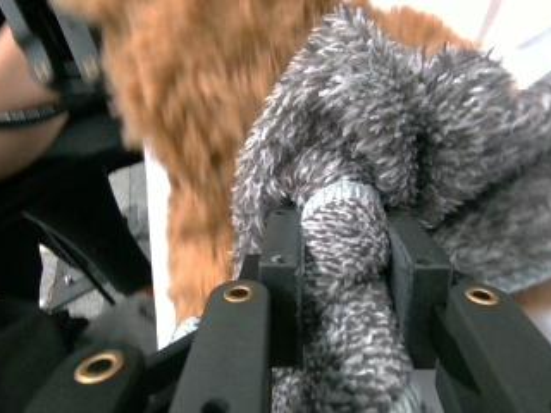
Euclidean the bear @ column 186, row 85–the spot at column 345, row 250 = 11cm
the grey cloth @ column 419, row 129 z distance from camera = 9cm
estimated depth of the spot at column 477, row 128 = 9cm
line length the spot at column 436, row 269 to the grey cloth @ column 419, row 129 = 4cm
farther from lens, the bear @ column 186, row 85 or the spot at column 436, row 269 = the bear @ column 186, row 85
